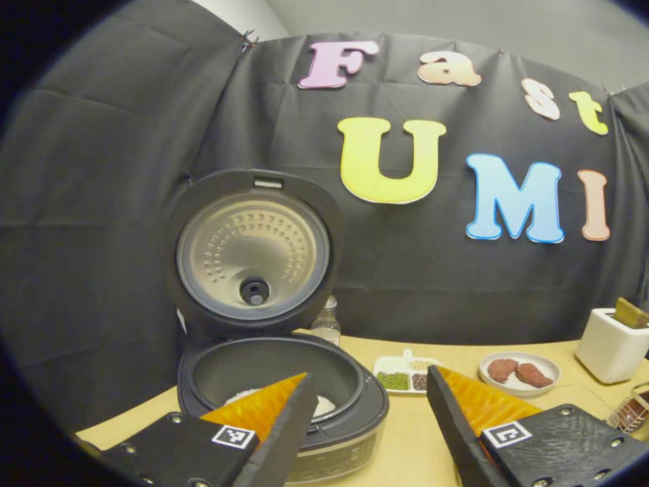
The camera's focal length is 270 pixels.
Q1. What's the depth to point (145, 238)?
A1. 717 mm

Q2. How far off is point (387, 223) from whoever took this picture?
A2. 839 mm

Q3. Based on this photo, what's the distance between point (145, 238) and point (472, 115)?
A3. 1255 mm

